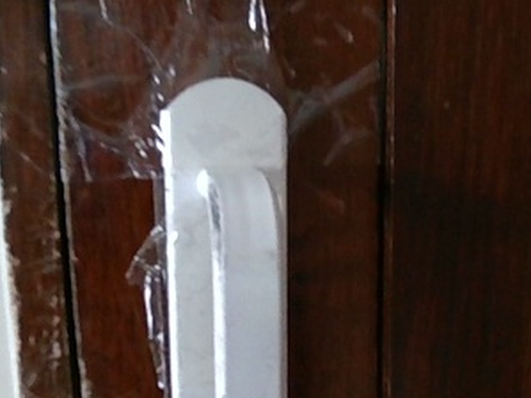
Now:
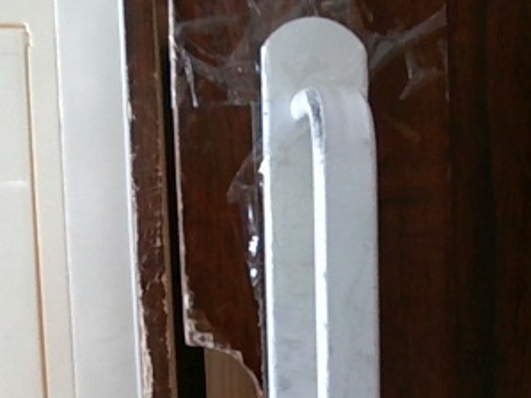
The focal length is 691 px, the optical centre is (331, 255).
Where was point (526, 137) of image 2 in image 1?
out of view
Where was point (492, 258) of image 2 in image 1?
out of view
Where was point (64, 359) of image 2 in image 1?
out of view
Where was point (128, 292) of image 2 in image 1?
out of view
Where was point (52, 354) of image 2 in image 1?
out of view
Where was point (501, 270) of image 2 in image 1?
out of view
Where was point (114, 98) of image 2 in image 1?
out of view
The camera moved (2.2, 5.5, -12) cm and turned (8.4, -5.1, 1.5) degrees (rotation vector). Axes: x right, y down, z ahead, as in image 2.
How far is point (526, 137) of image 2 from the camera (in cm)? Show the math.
Match in image 1: out of view, so can't triangulate
Depth by eye ≈ 32.4 cm
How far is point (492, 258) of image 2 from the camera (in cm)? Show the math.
Match in image 1: out of view, so can't triangulate
Depth by eye ≈ 32.3 cm
